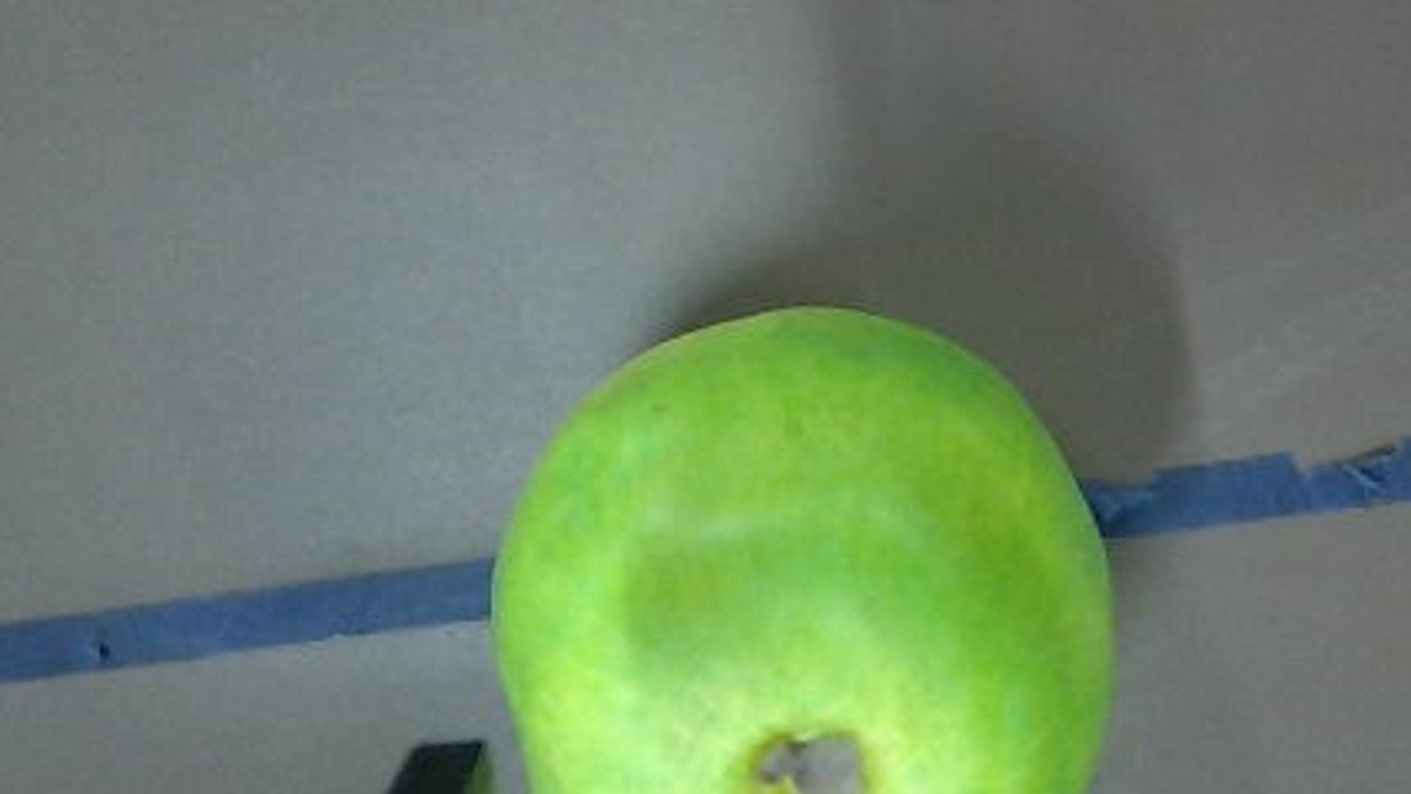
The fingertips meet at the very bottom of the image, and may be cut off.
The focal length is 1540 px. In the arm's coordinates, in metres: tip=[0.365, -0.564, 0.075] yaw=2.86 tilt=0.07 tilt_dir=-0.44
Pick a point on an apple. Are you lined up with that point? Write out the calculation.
Apple: pixel (805, 636)
Spot straight below the gripper: (954, 736)
Offset right in the picture ≈ -0.017 m
Offset up in the picture ≈ 0.012 m
Picture right, in the arm's axes = (cos(yaw), sin(yaw)) = (cos(2.86), sin(2.86)) = (-0.961, 0.278)
Picture up, in the arm's axes = (-sin(yaw), cos(yaw)) = (-0.278, -0.961)
Move = offset right × picture right + offset up × picture up = -0.017 × (-0.961, 0.278) + 0.012 × (-0.278, -0.961) = (0.013, -0.016) m
Target = tip + move = (0.365, -0.564) + (0.013, -0.016) = (0.378, -0.580) m
Length of the move = √(0.013² + (-0.016)²) = 0.021 m
Lined up (within 0.02 m)? 0.021 ≥ 0.02, so no
